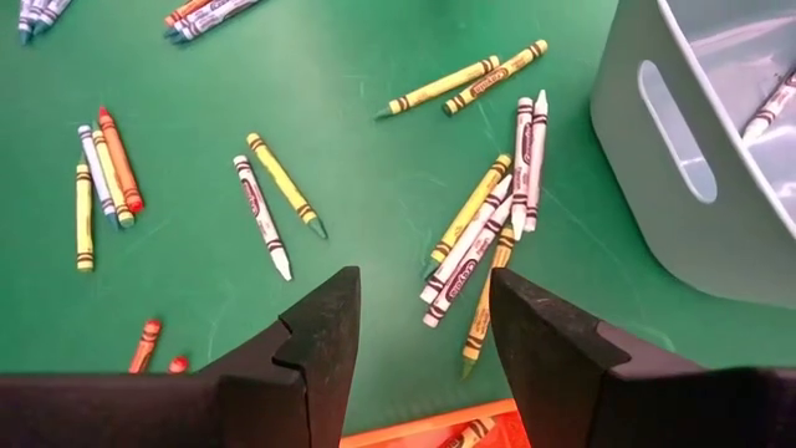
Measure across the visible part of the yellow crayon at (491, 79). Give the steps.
Actual size ≈ 8.2 cm
Edge pixels: (444, 111), (547, 42)
Size in pixels = √((547 − 444)² + (111 − 42)²) = 124 px
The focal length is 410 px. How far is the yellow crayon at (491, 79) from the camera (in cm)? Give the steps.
Distance from the camera = focal length × actual size ÷ size in pixels = 410 × 8.2 ÷ 124 = 27.1 cm
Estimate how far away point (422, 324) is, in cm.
23.9
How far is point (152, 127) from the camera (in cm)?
29.8
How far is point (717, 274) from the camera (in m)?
0.175
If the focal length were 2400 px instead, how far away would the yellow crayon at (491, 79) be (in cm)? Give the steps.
Distance from the camera = focal length × actual size ÷ size in pixels = 2400 × 8.2 ÷ 124 = 158.7 cm
